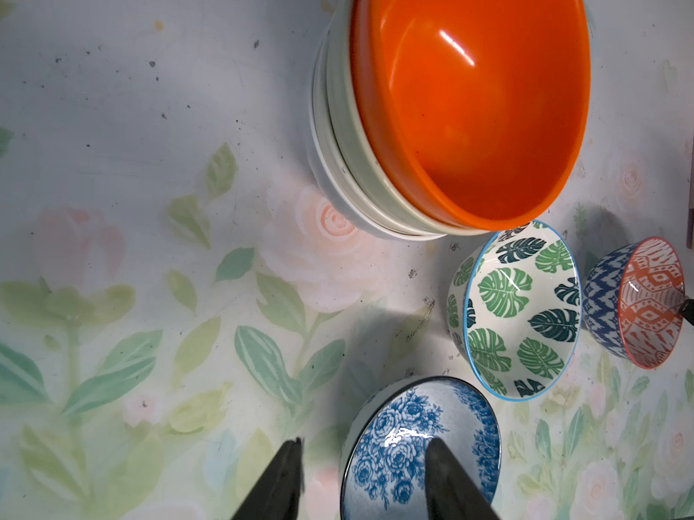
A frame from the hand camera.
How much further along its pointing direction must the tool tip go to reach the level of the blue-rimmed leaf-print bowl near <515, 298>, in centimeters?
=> Estimated 16.1 cm.
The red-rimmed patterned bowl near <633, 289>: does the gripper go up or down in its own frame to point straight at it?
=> You'd move down.
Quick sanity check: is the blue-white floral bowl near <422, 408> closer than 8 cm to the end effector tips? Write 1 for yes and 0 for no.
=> 0
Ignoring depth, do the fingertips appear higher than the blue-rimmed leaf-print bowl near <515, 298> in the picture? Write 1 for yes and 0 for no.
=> 0.
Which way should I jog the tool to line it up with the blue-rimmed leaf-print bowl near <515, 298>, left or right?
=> I'm going with right.
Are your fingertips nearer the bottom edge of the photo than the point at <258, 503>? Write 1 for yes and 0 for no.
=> 0.
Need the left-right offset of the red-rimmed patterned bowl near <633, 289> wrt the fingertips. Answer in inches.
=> 11.8 in to the right, more or less.
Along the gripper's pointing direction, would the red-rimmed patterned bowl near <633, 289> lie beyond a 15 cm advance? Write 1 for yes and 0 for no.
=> 1
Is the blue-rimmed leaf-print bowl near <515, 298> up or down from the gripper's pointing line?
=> Move down.
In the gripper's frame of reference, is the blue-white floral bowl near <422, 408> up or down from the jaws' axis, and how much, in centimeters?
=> The gripper should go 9.7 cm down.
